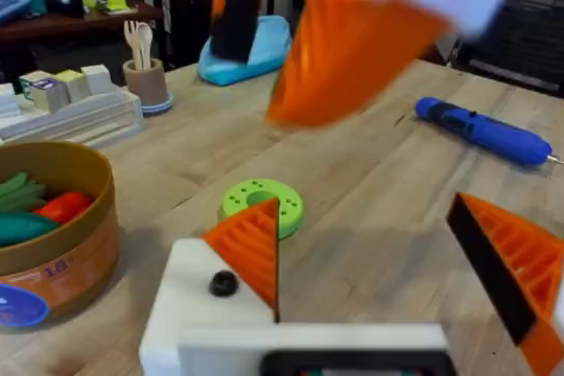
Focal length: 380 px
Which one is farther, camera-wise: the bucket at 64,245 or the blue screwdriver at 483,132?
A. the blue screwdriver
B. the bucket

A

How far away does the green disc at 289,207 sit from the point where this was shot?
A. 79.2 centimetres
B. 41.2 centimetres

B

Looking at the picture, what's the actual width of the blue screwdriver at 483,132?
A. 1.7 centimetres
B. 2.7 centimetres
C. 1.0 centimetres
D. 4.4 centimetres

D

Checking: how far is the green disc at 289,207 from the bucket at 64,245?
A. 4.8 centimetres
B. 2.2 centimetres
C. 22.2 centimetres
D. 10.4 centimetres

C

